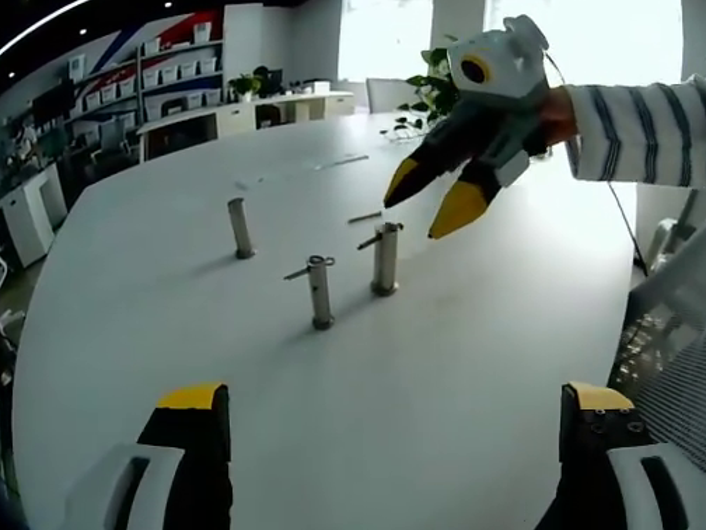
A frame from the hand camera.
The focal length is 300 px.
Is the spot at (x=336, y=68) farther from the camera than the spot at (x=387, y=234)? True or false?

True.

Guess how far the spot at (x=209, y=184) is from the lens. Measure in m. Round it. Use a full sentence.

The range from the camera to the spot at (x=209, y=184) is 0.5 meters.

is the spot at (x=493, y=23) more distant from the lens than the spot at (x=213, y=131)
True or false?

False.

